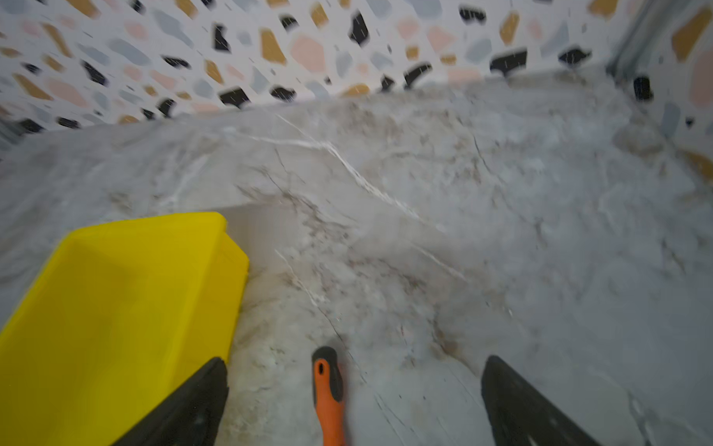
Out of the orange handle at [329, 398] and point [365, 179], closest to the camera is the orange handle at [329, 398].
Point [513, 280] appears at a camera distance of 10.0 inches.
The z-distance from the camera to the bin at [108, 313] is 11.4 inches.
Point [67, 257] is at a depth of 10.2 inches.
